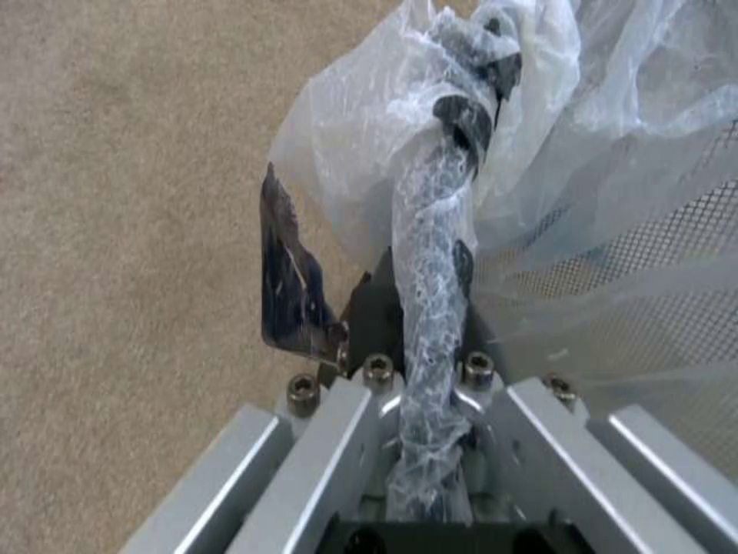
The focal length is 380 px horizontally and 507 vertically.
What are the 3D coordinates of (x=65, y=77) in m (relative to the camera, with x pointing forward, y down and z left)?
(0.373, -0.153, 0.306)

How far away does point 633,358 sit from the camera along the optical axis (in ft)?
0.668

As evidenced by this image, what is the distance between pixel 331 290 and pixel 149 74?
0.845 feet

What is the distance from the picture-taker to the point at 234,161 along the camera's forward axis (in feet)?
1.232

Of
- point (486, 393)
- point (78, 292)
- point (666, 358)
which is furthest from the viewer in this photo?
point (78, 292)

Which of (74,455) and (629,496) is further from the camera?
(74,455)

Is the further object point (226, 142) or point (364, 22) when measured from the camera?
point (364, 22)

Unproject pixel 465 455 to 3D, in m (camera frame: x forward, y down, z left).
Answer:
(0.101, 0.035, -0.026)

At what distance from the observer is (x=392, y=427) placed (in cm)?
9.9

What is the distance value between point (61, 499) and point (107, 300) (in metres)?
0.120

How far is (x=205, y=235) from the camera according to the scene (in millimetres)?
352

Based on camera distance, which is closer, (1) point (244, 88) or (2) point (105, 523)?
(2) point (105, 523)

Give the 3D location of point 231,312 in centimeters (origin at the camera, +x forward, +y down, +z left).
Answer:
(33.8, 2.2, 12.5)

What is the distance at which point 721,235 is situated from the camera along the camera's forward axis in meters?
0.175

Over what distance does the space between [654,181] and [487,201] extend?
0.096 metres

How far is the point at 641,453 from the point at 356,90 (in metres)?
0.111

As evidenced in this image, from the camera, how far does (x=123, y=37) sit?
1.291 feet

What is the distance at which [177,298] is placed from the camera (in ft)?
1.097

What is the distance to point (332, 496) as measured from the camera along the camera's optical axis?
0.239 feet

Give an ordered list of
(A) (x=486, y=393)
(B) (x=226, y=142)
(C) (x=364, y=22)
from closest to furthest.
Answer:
(A) (x=486, y=393) < (B) (x=226, y=142) < (C) (x=364, y=22)

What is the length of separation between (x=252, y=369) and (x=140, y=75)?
26.2cm

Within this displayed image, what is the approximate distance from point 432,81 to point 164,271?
0.302 metres

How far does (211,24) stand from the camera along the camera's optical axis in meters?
0.413
